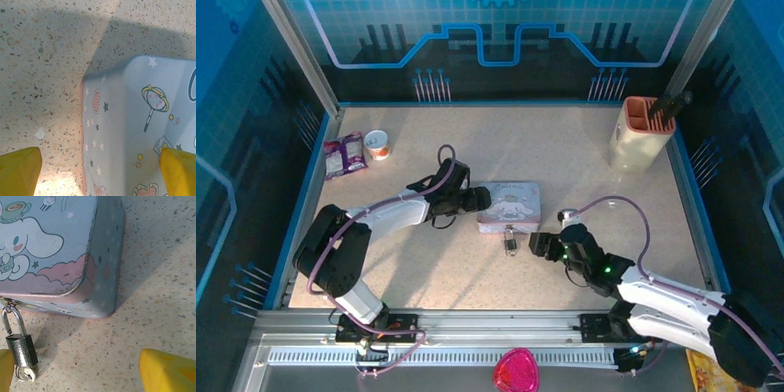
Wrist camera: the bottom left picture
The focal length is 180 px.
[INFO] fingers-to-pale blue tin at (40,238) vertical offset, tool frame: Up by 4.8cm.
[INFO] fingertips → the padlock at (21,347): 8.7cm.
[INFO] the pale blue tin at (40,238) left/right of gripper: Left.
